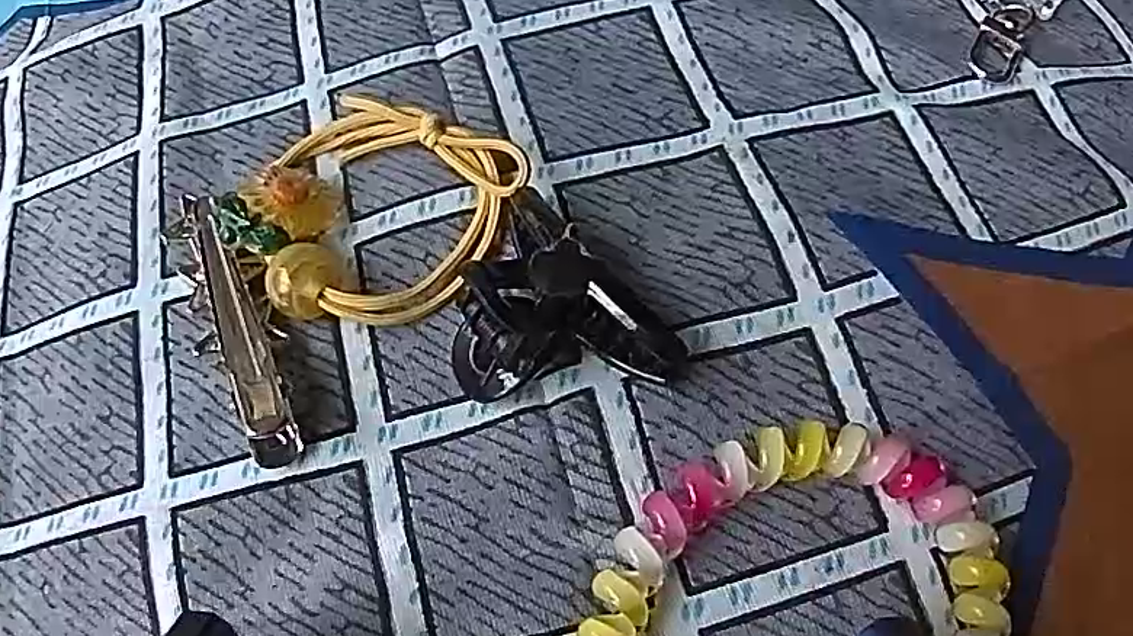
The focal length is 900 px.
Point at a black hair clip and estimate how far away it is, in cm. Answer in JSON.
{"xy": [535, 304], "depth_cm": 13.9}
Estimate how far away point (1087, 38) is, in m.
0.181
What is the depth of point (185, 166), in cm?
17.6
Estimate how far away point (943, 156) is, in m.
0.165
